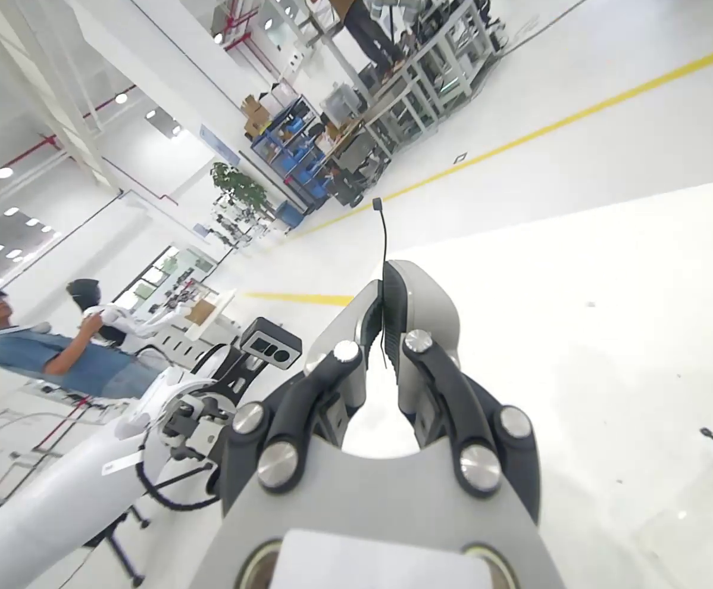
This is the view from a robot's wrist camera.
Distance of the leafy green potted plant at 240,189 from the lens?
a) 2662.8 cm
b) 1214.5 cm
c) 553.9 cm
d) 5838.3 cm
c
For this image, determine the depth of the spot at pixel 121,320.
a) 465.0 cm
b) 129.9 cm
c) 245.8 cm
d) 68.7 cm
c
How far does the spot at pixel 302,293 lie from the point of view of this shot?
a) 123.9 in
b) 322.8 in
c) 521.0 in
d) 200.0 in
a
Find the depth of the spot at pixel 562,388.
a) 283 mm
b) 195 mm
a
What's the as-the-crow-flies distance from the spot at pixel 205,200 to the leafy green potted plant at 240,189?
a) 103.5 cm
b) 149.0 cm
b
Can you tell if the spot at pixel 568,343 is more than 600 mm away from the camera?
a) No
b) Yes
a
